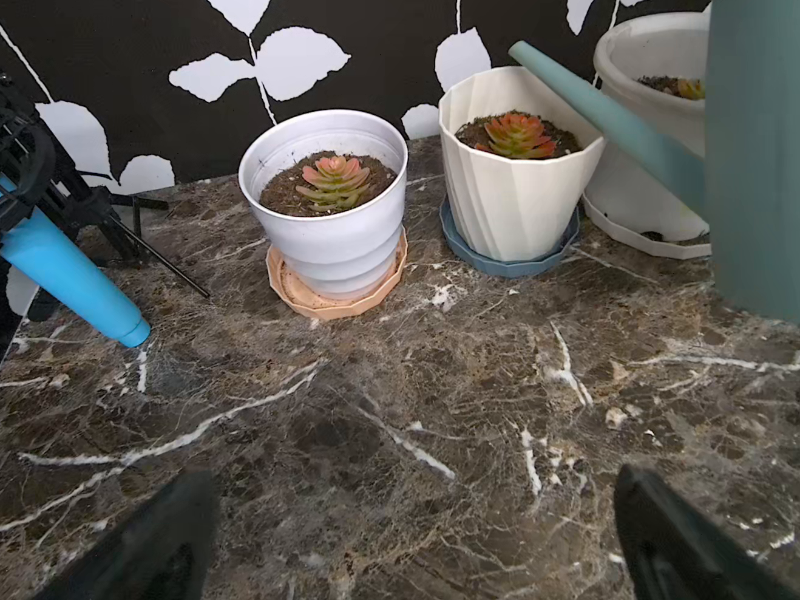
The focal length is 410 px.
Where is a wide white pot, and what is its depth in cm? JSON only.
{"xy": [336, 248], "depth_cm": 30.1}
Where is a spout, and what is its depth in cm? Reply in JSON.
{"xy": [664, 157], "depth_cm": 24.4}
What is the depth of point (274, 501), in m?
0.28
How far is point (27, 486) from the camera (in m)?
0.29
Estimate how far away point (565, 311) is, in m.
0.35
